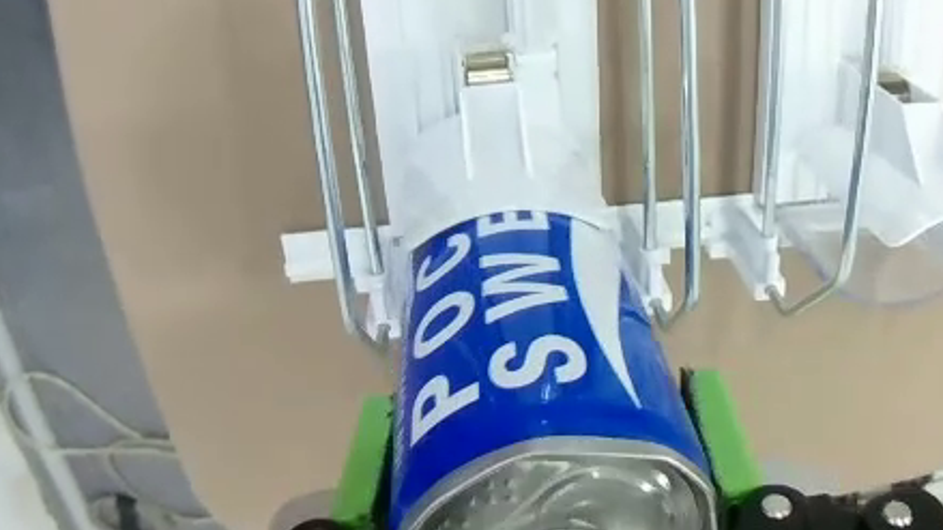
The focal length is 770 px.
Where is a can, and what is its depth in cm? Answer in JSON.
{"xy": [553, 522], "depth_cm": 10.6}
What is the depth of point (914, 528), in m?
0.091
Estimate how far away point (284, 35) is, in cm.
21.3
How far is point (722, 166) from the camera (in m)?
0.240
